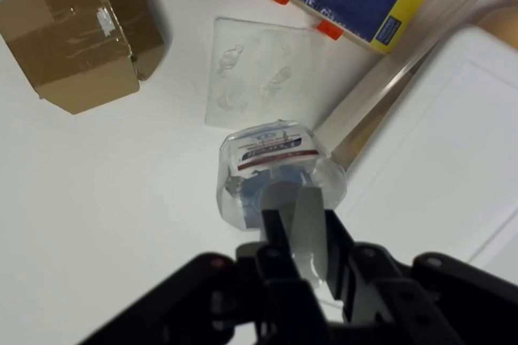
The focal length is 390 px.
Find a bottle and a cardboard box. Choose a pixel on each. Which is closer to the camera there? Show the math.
Bottle: pixel (273, 156), depth ≈ 19.2 cm
Cardboard box: pixel (84, 43), depth ≈ 37.9 cm
Compare the depths: 19.2 < 37.9
Answer: bottle
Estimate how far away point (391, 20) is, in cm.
38.9
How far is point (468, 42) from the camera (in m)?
0.320
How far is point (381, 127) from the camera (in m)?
0.360
